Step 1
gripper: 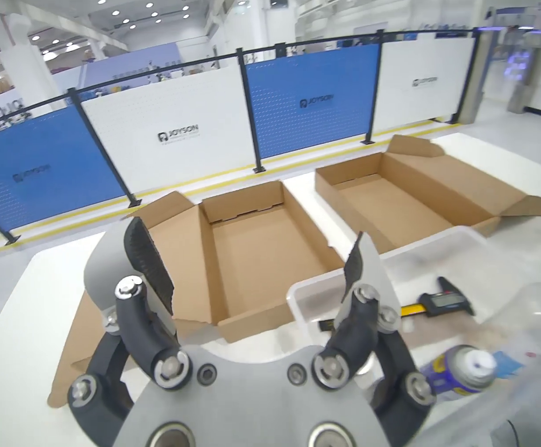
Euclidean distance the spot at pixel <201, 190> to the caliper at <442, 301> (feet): 7.5
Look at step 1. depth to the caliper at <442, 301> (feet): 1.0
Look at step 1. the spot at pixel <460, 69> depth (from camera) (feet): 8.8
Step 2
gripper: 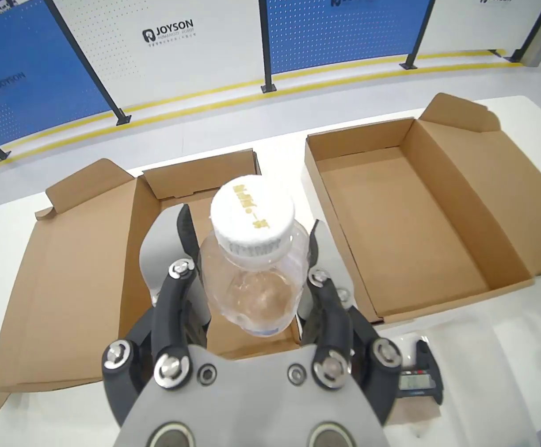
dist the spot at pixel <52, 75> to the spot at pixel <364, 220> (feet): 8.5
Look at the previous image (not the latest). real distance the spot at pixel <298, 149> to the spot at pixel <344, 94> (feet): 2.5
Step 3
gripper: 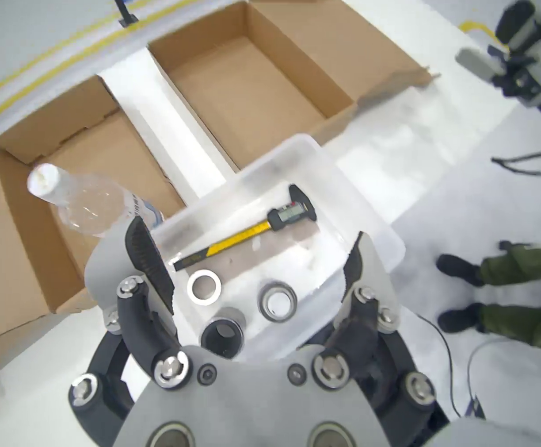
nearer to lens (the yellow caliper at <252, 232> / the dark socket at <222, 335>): dark socket
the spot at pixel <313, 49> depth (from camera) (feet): 1.2
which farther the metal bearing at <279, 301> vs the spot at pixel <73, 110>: spot at pixel <73, 110>
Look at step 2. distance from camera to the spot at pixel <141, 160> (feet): 5.4
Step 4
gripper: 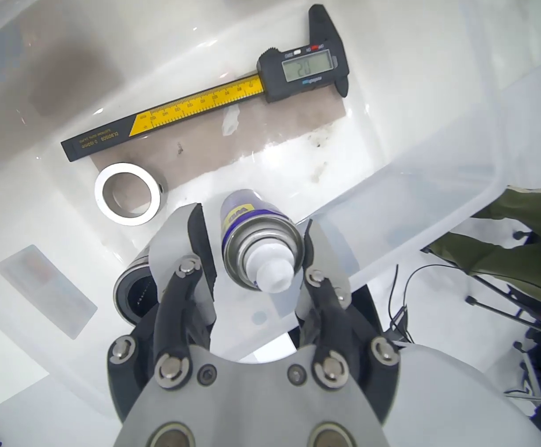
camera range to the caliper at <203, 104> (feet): 0.5
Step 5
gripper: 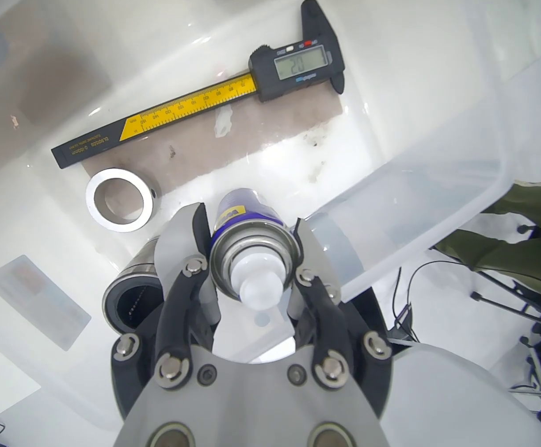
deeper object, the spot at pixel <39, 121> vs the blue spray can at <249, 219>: spot at pixel <39, 121>
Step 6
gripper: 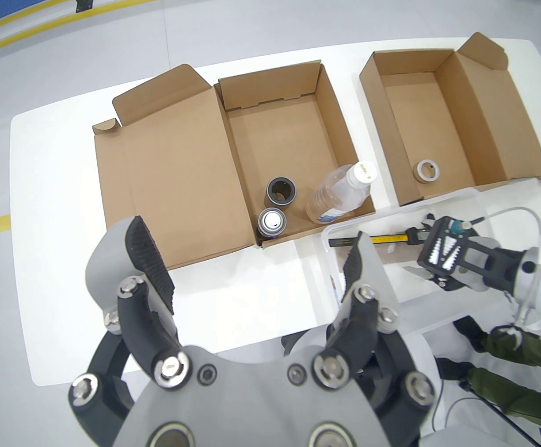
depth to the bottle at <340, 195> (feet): 1.0
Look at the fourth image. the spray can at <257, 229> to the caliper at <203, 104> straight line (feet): 0.4
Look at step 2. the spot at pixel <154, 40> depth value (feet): 5.0
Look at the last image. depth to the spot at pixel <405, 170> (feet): 1.3
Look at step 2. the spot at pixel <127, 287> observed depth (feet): 0.9
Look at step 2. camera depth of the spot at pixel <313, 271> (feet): 0.3
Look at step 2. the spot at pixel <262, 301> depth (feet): 0.3
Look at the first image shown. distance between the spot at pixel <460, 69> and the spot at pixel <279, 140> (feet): 8.8
